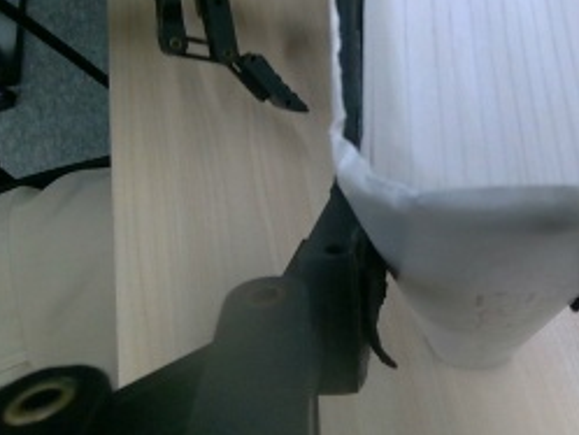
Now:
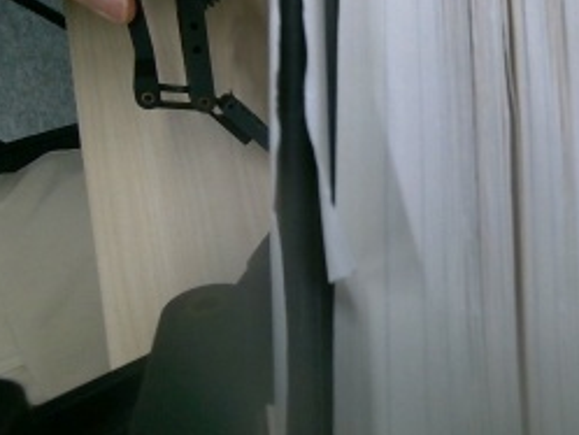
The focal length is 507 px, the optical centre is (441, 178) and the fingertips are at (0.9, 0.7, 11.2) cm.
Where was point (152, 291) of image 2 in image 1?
[167, 290]
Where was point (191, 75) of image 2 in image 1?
[214, 28]
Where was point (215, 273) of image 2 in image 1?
[230, 270]
